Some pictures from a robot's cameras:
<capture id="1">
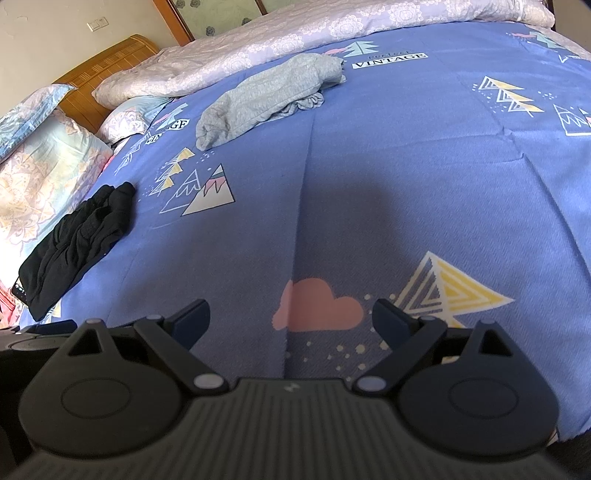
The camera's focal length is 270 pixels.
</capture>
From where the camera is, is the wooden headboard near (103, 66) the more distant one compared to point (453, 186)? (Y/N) Y
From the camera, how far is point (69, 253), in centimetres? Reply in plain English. Approximately 34.2 cm.
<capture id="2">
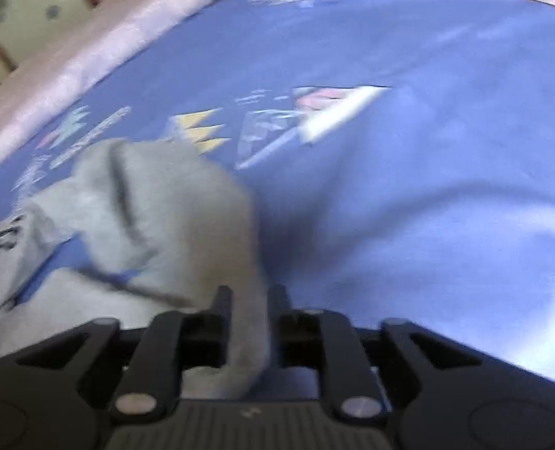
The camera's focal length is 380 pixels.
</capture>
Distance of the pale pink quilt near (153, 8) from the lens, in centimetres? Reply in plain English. Somewhere near 77.4 cm.
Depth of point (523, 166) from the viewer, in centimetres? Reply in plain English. I'd say 24.7 cm.
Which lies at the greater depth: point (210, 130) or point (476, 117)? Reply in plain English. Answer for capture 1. Probably point (210, 130).
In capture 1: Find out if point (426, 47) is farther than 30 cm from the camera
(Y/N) Y
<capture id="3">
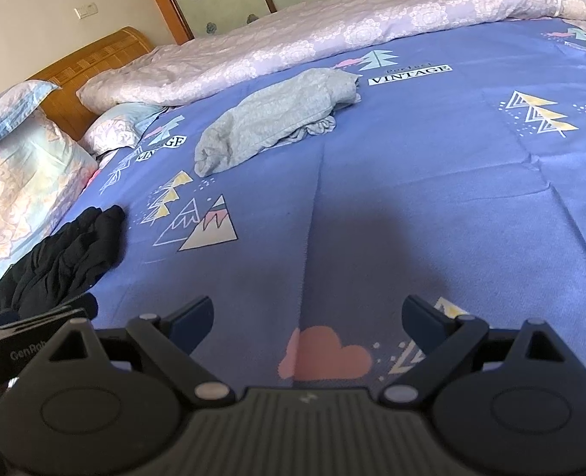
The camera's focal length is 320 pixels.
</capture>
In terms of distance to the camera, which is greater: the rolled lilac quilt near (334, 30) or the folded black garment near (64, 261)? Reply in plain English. It would be the rolled lilac quilt.
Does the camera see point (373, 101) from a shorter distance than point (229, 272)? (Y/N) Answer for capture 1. N
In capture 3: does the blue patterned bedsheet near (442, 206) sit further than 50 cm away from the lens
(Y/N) N
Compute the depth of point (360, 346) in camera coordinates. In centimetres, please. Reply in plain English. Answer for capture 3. It's 20.1 cm away.
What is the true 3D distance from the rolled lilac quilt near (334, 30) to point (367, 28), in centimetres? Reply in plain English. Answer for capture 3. ~8.8 cm
